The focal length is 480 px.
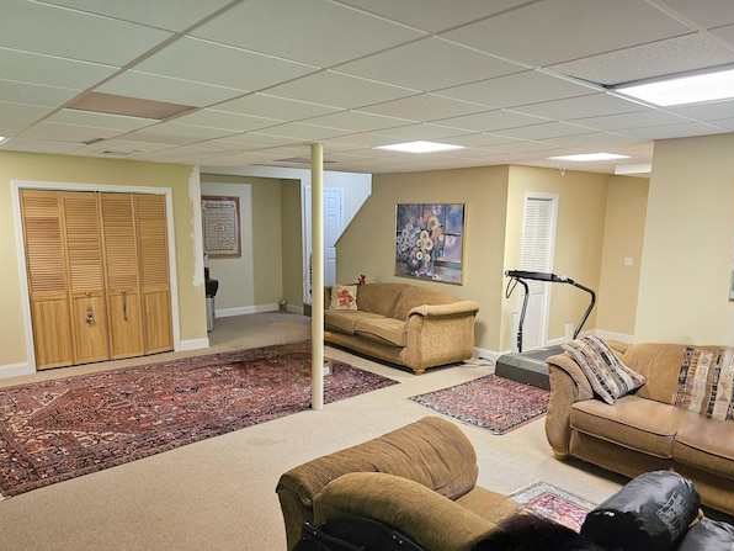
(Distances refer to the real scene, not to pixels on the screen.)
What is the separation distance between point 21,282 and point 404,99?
4636 mm

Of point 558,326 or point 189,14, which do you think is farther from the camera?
point 558,326

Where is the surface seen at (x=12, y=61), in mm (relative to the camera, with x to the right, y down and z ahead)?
(-1425, -863, 1955)

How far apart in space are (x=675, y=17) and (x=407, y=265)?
529cm

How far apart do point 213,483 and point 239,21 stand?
2.71 m

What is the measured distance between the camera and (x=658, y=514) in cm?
163

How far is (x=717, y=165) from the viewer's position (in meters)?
3.38

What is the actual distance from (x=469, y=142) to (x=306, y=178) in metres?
4.53

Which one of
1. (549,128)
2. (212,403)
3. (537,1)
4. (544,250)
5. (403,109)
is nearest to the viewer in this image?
(537,1)

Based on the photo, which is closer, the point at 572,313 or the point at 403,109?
the point at 403,109

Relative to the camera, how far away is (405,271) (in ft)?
22.0

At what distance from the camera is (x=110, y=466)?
10.7 ft

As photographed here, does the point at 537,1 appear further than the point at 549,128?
No

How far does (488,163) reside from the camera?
537 centimetres

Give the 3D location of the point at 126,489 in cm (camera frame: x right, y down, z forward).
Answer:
(-150, 133, 301)

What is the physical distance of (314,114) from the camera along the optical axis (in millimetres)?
2882

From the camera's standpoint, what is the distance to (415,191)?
6.54 metres

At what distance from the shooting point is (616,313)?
6.74m

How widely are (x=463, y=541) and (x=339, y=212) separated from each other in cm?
738

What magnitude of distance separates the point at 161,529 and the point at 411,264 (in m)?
4.60

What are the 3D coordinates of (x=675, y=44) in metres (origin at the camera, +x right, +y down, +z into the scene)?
(1.07, -0.80, 1.65)

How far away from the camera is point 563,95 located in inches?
92.9

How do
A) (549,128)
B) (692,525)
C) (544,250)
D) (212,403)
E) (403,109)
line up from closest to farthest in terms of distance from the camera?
(692,525) < (403,109) < (549,128) < (212,403) < (544,250)
